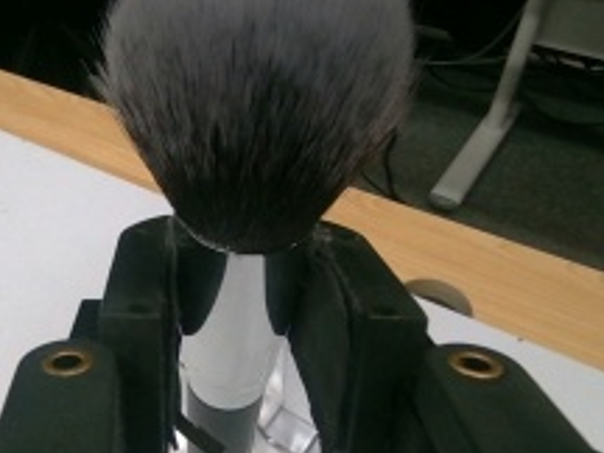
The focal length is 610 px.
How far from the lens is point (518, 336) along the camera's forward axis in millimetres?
394

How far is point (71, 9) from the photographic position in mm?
1492

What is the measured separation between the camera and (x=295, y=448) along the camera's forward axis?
218 millimetres

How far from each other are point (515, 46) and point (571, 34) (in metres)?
0.112

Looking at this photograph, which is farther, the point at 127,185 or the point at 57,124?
the point at 57,124

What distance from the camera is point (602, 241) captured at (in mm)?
1463

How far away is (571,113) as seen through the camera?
1828 millimetres

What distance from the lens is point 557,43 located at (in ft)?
5.083

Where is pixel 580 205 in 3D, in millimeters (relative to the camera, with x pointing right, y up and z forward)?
(627, 45, 1547)

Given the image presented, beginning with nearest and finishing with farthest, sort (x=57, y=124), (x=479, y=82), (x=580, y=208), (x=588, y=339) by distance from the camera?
(x=588, y=339) < (x=57, y=124) < (x=580, y=208) < (x=479, y=82)

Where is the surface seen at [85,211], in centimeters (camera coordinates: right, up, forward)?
(-15.9, 1.2, 42.7)

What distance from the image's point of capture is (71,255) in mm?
393

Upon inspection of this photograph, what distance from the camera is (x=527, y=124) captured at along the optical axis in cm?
178.1

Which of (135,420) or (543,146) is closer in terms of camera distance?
(135,420)

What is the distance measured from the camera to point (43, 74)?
1532 mm

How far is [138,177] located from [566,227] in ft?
4.016

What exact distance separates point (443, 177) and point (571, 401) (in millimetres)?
1230

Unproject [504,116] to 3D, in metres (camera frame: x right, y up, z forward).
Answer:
(0.500, 0.278, 1.679)

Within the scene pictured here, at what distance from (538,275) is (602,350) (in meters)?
0.062

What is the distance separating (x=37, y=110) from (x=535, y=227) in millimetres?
1205

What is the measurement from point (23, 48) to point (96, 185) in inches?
49.04

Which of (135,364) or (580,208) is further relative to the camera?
(580,208)

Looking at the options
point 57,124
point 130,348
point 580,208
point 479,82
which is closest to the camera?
point 130,348
